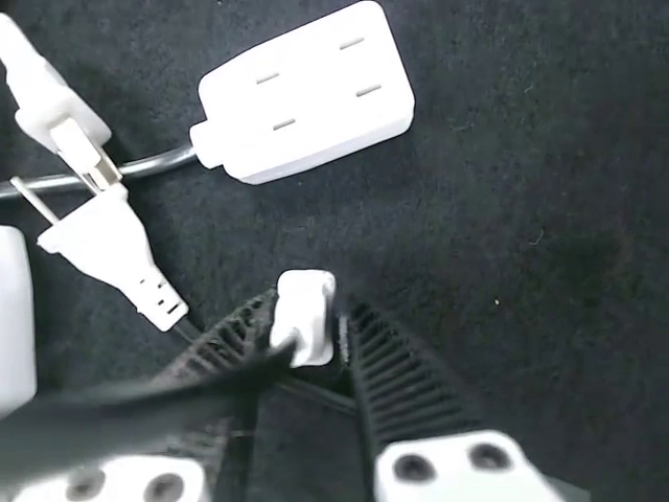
Q1. Estimate the distance from the camera to the white plug at pixel (305,313). (Unit: mm) No need to be exact. Digits only.
A1. 123

Q2. Estimate the distance from the camera to the spot at (593,275). (Unit: mm) No need to be exact. Digits only.
A2. 141

Q3. Estimate the distance from the camera to the spot at (388,43). (Unit: mm) No need to be exact. Digits only.
A3. 119

